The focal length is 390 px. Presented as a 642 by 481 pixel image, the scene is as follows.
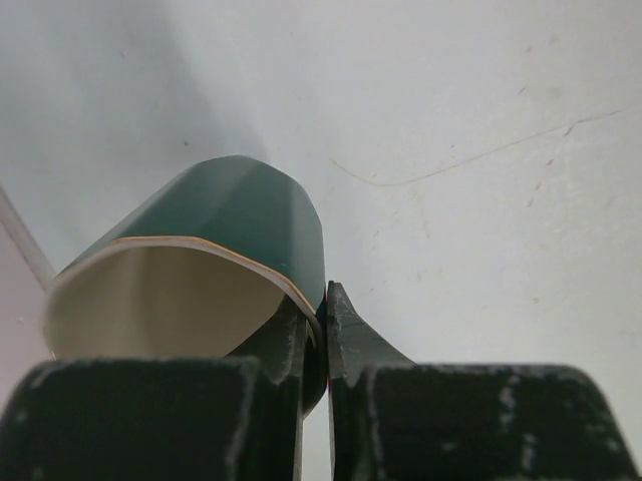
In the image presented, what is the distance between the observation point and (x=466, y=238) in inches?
9.96

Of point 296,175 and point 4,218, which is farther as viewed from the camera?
point 4,218

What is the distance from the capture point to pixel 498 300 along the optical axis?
269 millimetres

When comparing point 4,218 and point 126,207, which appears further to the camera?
point 4,218

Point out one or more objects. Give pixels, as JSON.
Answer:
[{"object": "tilted dark green mug", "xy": [236, 215]}]

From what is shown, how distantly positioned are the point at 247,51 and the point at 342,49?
54mm

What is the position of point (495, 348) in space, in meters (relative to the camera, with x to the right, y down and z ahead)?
(0.125, 0.077, 0.286)

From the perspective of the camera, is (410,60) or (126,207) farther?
(126,207)

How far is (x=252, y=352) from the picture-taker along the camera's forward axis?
83 mm

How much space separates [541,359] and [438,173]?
164mm

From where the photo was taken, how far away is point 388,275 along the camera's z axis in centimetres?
26.9

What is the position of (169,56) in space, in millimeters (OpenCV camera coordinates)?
(-89, -108, 224)

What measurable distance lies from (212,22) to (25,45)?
11.4cm

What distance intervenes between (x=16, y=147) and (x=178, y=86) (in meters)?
0.122

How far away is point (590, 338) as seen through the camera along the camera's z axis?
0.275 meters

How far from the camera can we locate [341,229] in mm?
258

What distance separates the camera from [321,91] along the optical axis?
0.224 meters

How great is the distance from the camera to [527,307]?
0.884ft
